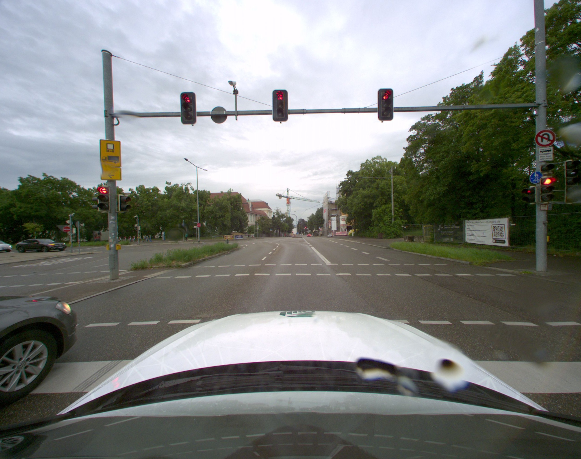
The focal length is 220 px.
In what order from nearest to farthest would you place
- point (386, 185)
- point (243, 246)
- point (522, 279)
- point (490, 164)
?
point (522, 279), point (490, 164), point (243, 246), point (386, 185)

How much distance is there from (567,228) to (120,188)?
2689 inches

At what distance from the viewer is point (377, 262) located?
33.6 ft

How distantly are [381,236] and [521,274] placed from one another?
2669 centimetres

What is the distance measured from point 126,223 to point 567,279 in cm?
6118

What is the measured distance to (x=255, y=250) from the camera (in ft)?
56.4

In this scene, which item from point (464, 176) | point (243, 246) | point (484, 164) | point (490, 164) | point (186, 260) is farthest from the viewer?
point (243, 246)

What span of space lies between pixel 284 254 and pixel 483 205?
14560 mm

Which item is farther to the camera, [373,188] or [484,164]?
[373,188]

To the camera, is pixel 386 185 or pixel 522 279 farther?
pixel 386 185

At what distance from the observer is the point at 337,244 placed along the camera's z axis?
23.1m

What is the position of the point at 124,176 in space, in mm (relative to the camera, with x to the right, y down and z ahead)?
(-6016, -1800, 7701)

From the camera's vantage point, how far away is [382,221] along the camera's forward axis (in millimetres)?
34715

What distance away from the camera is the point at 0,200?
3997 cm

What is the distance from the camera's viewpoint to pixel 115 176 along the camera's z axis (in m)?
7.57

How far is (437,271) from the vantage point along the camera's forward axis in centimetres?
813

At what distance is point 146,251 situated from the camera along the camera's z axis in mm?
21537

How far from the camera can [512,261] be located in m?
9.42

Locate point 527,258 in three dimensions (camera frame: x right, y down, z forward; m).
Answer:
(10.65, 1.38, 9.94)

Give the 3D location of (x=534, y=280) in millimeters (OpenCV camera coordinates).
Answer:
(7089, 1535, 6419)

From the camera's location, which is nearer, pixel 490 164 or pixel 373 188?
pixel 490 164

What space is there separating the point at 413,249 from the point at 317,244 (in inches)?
410

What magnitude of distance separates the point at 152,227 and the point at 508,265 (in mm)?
58600
